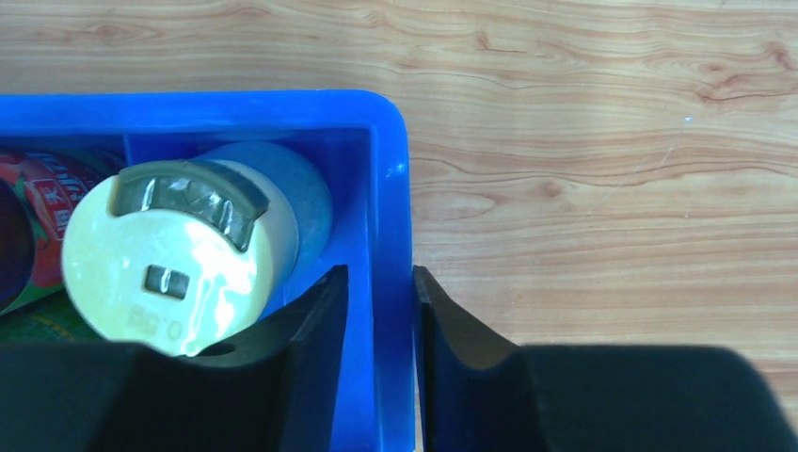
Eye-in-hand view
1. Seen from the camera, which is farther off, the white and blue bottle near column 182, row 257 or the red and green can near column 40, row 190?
The red and green can.
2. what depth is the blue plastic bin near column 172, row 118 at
About 111 millimetres.
